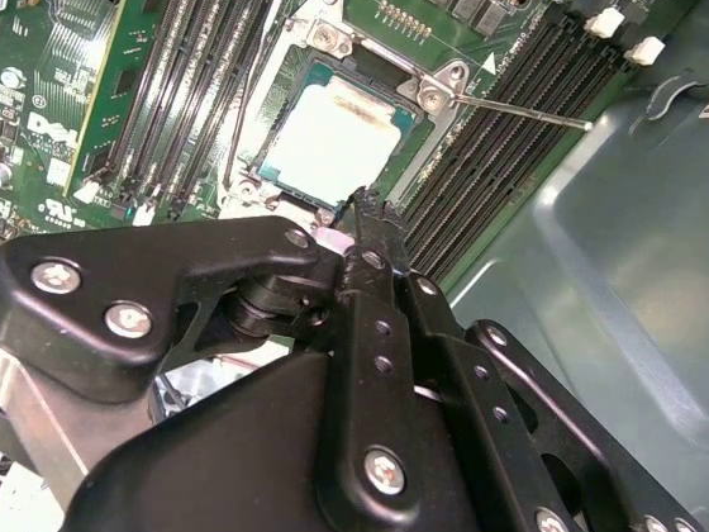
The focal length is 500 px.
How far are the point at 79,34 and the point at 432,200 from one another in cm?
15.4

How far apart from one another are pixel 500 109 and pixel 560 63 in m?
0.032

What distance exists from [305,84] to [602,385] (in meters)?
0.145

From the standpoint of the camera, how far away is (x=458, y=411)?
87 mm

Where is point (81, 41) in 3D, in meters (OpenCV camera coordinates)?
(-0.100, -0.083, 0.177)

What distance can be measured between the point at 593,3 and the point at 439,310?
0.123 meters

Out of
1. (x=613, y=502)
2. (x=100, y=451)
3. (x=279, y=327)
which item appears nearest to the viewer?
(x=100, y=451)

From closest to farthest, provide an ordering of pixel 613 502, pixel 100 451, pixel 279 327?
pixel 100 451, pixel 613 502, pixel 279 327

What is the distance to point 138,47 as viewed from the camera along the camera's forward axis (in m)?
0.166

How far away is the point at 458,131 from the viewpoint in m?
0.207

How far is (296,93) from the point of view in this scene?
0.188m

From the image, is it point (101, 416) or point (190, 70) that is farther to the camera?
point (190, 70)

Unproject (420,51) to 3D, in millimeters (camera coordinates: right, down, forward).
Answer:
(25, -81, 188)

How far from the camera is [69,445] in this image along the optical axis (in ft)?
0.202

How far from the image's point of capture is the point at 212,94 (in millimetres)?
190

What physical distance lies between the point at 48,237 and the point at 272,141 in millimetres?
135

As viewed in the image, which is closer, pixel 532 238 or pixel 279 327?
pixel 279 327

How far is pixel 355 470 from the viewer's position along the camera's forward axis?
61 mm

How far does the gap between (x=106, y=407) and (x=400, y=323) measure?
0.178 ft

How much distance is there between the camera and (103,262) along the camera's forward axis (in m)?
0.076

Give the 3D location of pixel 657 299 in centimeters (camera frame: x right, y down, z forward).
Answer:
(9.5, 1.0, 16.1)

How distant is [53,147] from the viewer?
0.656 ft
